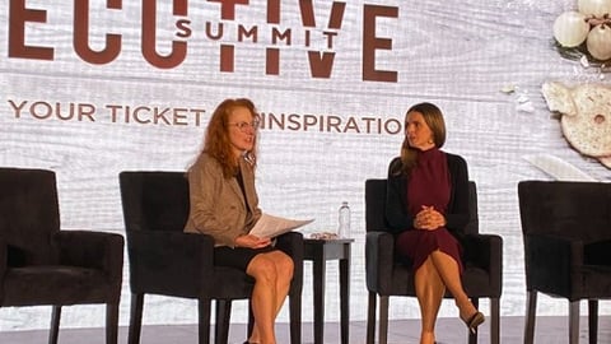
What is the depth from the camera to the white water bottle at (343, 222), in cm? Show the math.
Edge pixels: (344, 201), (343, 238)
Physical size across the view: about 20.2 cm
Apparent size = sqrt((344 - 343)^2 + (238 - 201)^2) = 37 px
Focal length: about 1100 px
Depth = focal length * physical size / apparent size = 1100 * 20.2 / 37 = 600.5 cm
